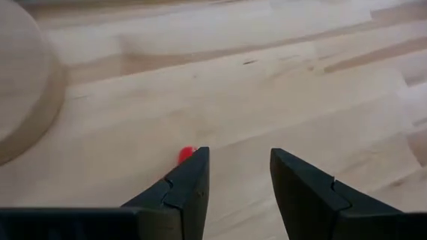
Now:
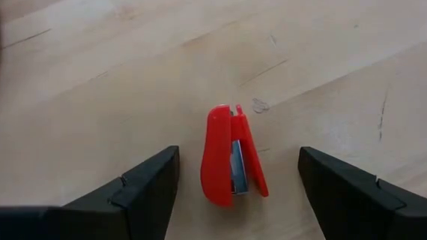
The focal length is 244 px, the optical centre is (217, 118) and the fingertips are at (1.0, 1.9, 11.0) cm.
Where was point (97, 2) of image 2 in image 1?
[124, 84]
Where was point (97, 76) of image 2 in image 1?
[119, 123]
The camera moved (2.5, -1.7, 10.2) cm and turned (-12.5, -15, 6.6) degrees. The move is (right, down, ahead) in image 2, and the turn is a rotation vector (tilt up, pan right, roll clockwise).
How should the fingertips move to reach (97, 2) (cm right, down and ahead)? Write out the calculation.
Same point in image 1: (124, 84)
Lens distortion: small
Corrected for the turn = (124, 84) rotated by (12.5, 15, -6.6) degrees = (183, 39)
Parallax in x = 183 - 97 = 86 px
Pixels from centre = 183 - 217 = -34 px
Depth = (focal length · move right - pixels from centre · move ahead) / parallax = (244 · 2.5 - (-34) · 10.2) / 86 = (610 - (-346.8)) / 86 = 956.8 / 86 = 11.1 cm
Right of the camera ≈ -5.6 cm
Down from the camera ≈ -5.4 cm
From the fingertips = (right, down, depth) - fingertips = (-5.6, -5.4, 11.1) - (1.0, 1.9, 11.0) = (-6.6, -7.3, 0.1) cm
If I closed now, would that point be between the fingertips? no
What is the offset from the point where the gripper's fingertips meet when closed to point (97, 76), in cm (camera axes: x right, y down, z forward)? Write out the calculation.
Same point in image 1: (119, 123)
Lens distortion: small
Corrected for the turn = (119, 123) rotated by (12.5, 15, -6.6) degrees = (185, 78)
Parallax in x = 185 - 97 = 88 px
Pixels from centre = 185 - 217 = -32 px
Depth = (focal length · move right - pixels from centre · move ahead) / parallax = (244 · 2.5 - (-32) · 10.2) / 88 = (610 - (-326.4)) / 88 = 936.4 / 88 = 10.6 cm
Right of the camera = (x - centre x) · depth / focal length = (97 - 217) · 10.6 / 244 = -5.2 cm
Down from the camera = (y - centre y) · depth / focal length = (76 - 118) · 10.6 / 244 = -1.8 cm
From the fingertips = (right, down, depth) - fingertips = (-5.2, -1.8, 10.6) - (1.0, 1.9, 11.0) = (-6.2, -3.7, -0.4) cm
If I closed now, would that point be between the fingertips? no
